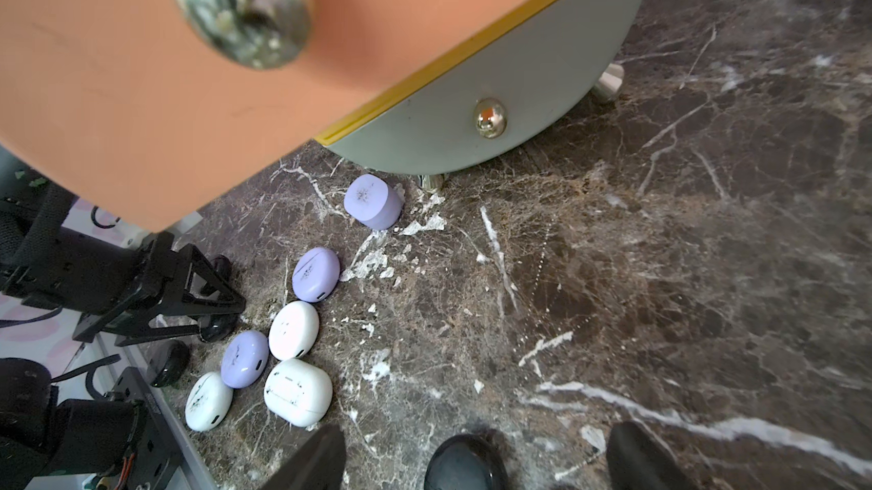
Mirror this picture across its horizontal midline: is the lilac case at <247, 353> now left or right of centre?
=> left
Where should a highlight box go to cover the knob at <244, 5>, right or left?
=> left
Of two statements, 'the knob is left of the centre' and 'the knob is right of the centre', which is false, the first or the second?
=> the second
